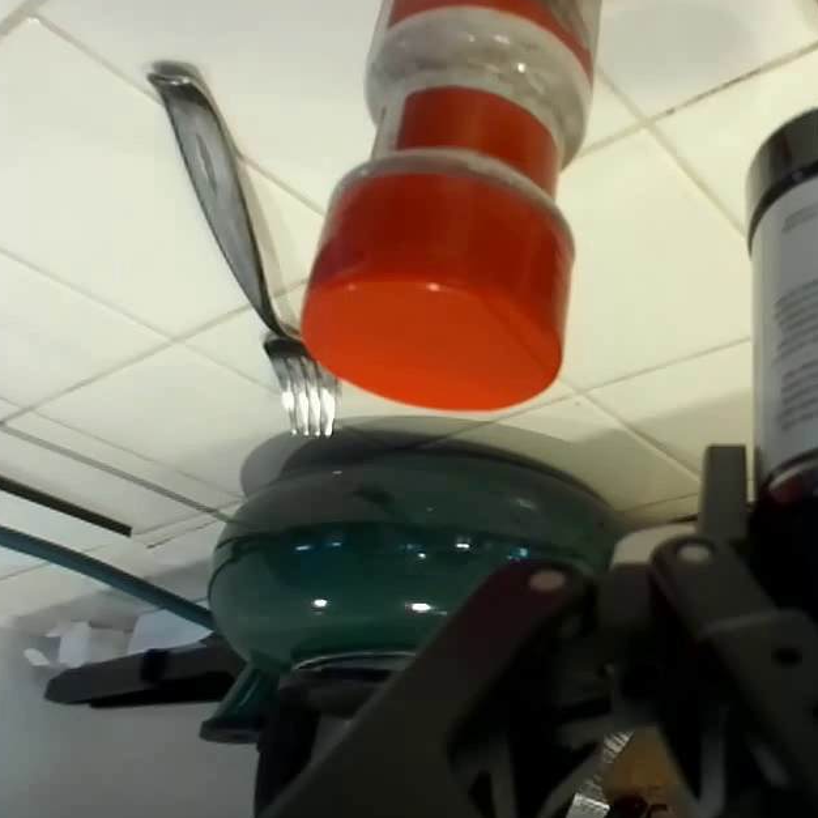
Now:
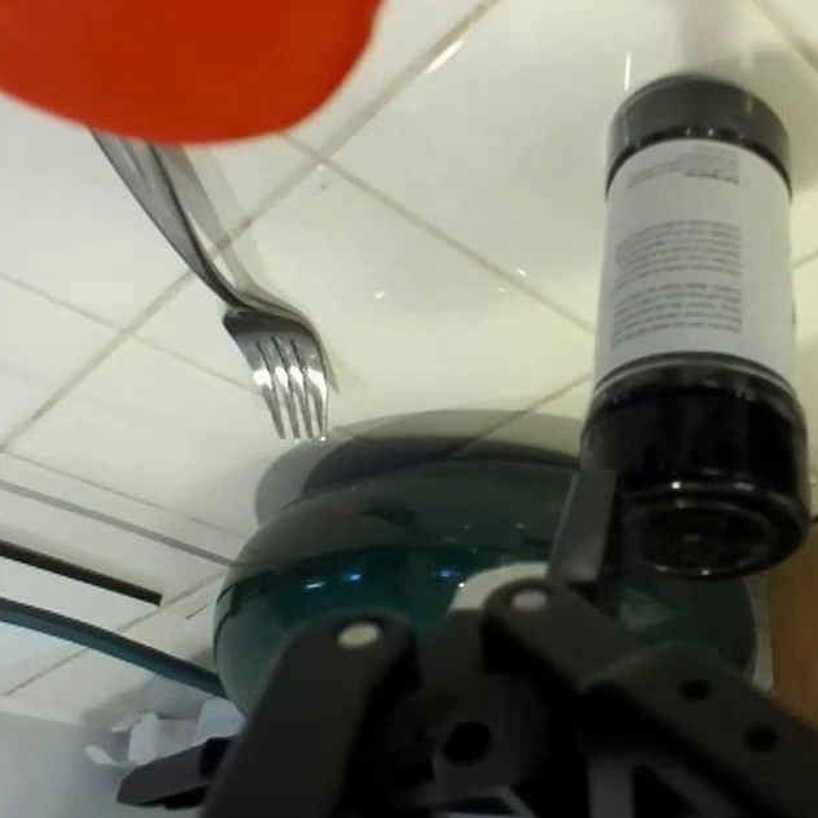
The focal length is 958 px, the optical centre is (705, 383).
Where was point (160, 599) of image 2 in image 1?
[129, 531]
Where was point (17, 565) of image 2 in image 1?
[9, 496]
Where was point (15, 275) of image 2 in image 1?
[94, 292]
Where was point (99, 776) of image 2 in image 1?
[26, 675]
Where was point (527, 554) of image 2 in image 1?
[483, 535]
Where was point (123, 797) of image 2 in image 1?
[51, 695]
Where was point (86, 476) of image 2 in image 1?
[98, 434]
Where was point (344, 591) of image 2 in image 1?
[327, 554]
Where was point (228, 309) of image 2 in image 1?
[270, 335]
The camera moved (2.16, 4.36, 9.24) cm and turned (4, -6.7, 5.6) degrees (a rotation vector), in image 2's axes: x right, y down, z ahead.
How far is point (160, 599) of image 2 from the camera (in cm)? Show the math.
Same point in image 1: (129, 531)
Lens distortion: small
With the camera's turn undone = (129, 531) rotated by (-4, 6.7, -5.6) degrees = (284, 637)
Shift in x = 284 - 160 = 124 px
Pixels from centre = 284 - 705 = -421 px
Depth = (focal length · move right - pixels from centre · move ahead) / shift = (958 · 2.16 - (-421) · 9.24) / 124 = (2069.28 - (-3890.04)) / 124 = 5959.32 / 124 = 48.1 cm
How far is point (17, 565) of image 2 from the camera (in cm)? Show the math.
Same point in image 1: (9, 496)
Lens distortion: small
With the camera's turn undone = (9, 496) rotated by (-4, 6.7, -5.6) degrees = (176, 612)
Shift in x = 176 - 17 = 159 px
Pixels from centre = 176 - 705 = -529 px
Depth = (focal length · move right - pixels from centre · move ahead) / shift = (958 · 2.16 - (-529) · 9.24) / 159 = (2069.28 - (-4887.96)) / 159 = 6957.24 / 159 = 43.8 cm
